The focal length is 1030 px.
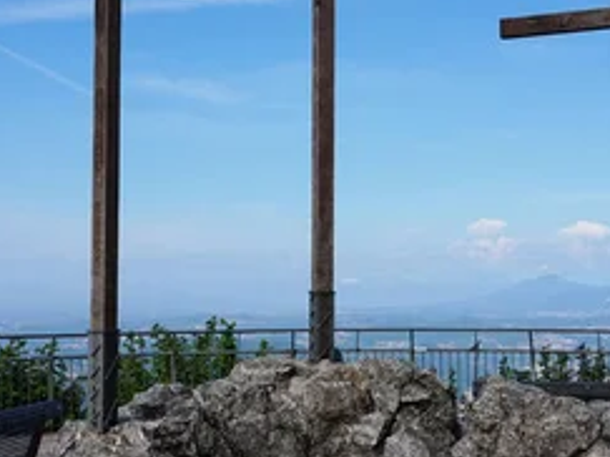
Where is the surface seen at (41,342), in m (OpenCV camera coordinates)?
(-3.35, 1.45, 13.30)

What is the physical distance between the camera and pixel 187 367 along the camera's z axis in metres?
13.9

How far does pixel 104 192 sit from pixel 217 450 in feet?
7.70

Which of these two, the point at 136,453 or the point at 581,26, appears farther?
the point at 581,26

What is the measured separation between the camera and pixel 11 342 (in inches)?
525

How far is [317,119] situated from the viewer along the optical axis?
400 inches

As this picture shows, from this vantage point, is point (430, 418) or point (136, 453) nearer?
point (136, 453)

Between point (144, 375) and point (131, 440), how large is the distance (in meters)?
7.25

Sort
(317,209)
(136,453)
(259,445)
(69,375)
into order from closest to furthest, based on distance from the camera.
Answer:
(136,453), (259,445), (317,209), (69,375)

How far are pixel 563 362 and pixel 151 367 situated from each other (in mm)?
5562

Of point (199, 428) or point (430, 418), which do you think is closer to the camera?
point (199, 428)

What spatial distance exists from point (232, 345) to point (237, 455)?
250 inches

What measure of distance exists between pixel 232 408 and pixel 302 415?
1.91 ft

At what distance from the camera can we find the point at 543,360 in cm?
1368

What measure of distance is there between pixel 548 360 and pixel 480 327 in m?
1.24

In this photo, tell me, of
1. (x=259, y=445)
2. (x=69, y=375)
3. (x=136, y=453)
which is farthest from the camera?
(x=69, y=375)

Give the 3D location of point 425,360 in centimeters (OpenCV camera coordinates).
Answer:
(162, 176, 1393)

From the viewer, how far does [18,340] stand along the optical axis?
13.1 meters

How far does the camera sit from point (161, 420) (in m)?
7.02

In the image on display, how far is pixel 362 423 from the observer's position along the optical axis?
28.0 feet

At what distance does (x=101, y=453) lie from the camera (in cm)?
643

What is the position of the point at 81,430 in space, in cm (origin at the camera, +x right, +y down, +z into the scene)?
(-146, 131, 684)

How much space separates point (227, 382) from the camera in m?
8.39
